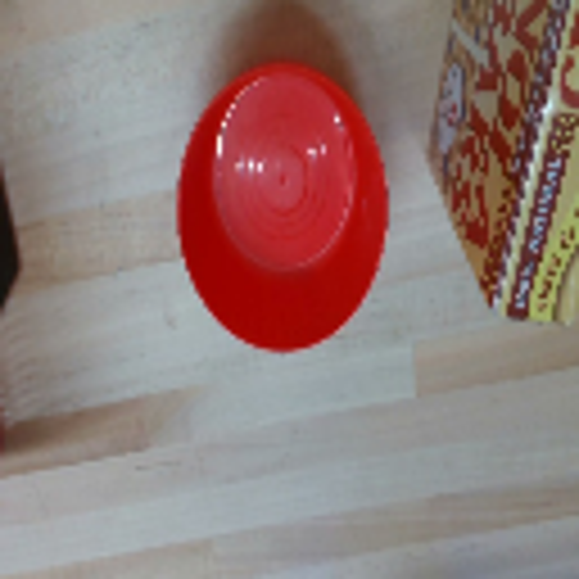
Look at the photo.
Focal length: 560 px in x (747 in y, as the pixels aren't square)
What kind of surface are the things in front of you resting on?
They are on a light wooden surface with a plank-like grain pattern.
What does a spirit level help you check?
It helps check whether a surface is perfectly horizontal or vertical.
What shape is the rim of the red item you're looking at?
Round, slightly oval
Which is nearer to the camera, would you say: the red bowl at (282, 205) or the spot at (522, 147)?
the spot at (522, 147)
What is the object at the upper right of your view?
It is a printed cardboard box with red, yellow and cream patterns.
